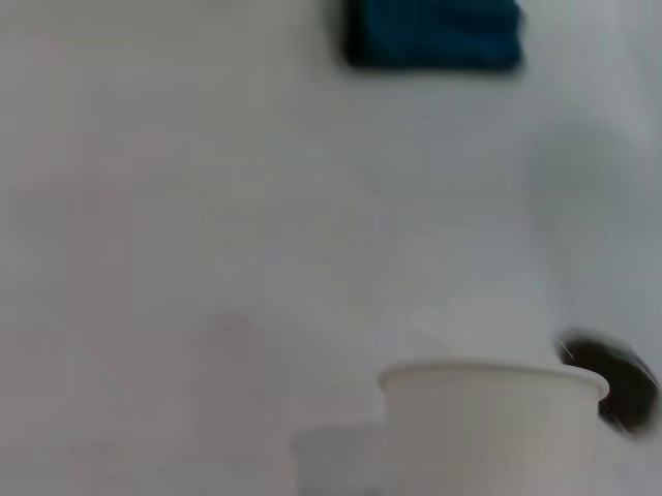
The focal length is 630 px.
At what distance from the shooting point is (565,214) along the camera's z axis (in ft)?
1.162

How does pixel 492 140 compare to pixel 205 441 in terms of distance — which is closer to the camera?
pixel 205 441

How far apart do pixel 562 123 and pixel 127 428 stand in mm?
307

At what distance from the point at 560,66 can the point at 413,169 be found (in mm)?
147

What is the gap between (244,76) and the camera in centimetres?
39.8

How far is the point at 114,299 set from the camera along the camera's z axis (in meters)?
0.309

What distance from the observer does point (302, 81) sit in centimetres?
40.0

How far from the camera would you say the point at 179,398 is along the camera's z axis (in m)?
0.282

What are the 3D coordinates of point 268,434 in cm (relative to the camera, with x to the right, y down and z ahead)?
(-2.4, 8.0, 27.5)

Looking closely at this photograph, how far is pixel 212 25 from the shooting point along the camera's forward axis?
1.393 feet

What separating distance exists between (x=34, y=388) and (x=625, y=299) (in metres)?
0.288

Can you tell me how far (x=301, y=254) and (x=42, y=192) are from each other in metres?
0.146

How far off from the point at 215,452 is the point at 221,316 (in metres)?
0.065

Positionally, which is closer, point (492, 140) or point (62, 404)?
point (62, 404)

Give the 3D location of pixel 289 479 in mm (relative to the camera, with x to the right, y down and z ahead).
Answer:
(-15, 96, 265)

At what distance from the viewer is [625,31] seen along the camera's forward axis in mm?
460

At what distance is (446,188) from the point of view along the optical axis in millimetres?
358

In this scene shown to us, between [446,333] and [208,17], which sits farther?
[208,17]

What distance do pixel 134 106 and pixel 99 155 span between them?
4.1 centimetres

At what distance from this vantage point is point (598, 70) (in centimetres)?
43.0

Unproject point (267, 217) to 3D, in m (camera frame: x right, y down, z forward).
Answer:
(-0.031, -0.018, 0.339)
